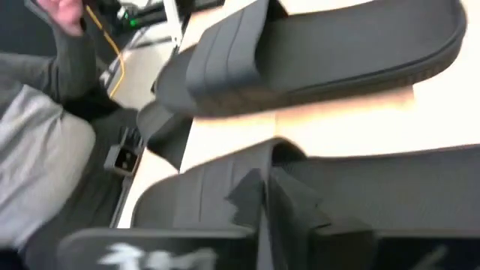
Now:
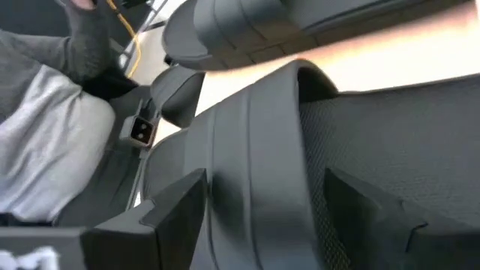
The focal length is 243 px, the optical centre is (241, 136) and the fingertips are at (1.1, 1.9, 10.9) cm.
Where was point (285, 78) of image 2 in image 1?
[263, 155]
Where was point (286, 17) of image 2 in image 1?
[265, 85]
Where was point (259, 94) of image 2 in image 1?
[242, 162]
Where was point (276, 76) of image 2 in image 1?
[256, 150]
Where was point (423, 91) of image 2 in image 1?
[368, 162]
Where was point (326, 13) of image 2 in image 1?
[297, 83]
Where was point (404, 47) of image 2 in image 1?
[361, 116]
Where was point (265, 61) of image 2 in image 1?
[246, 113]
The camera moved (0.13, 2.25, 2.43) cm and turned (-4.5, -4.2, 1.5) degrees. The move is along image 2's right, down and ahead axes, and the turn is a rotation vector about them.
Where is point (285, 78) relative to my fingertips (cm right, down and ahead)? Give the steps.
Match in image 1: (263, 155)
Lens distortion: small
Without the rotation = (263, 155) rotated by (4.5, 4.2, -1.5) degrees = (281, 135)
Disparity in y = 135 - 78 = 57 px
Pixels from centre = 135 - 136 = -1 px
Depth = (focal length · move down - pixels from centre · move ahead) / disparity = (243 · 2.25 - (-1) · 2.43) / 57 = (546.75 - (-2.43)) / 57 = 549.18 / 57 = 9.6 cm
Right of the camera = (x - centre x) · depth / focal length = (285 - 241) · 9.6 / 243 = 1.7 cm
Down from the camera = (y - centre y) · depth / focal length = (78 - 136) · 9.6 / 243 = -2.3 cm
Offset = (right, down, depth) - fingertips = (1.7, -2.3, 9.6) - (1.1, 1.9, 10.9) = (0.6, -4.2, -1.3) cm
Would the fingertips close on that exact spot? no
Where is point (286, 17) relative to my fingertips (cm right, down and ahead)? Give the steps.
Match in image 1: (265, 85)
Lens distortion: small
Without the rotation = (265, 85) rotated by (4.5, 4.2, -1.5) degrees = (282, 63)
Disparity in y = 63 - 17 = 46 px
Pixels from centre = 63 - 136 = -73 px
Depth = (focal length · move down - pixels from centre · move ahead) / disparity = (243 · 2.25 - (-73) · 2.43) / 46 = (546.75 - (-177.39)) / 46 = 724.14 / 46 = 15.7 cm
Right of the camera = (x - centre x) · depth / focal length = (286 - 241) · 15.7 / 243 = 2.9 cm
Down from the camera = (y - centre y) · depth / focal length = (17 - 136) · 15.7 / 243 = -7.7 cm
Offset = (right, down, depth) - fingertips = (2.9, -7.7, 15.7) - (1.1, 1.9, 10.9) = (1.8, -9.6, 4.8) cm
Would the fingertips close on that exact spot? no
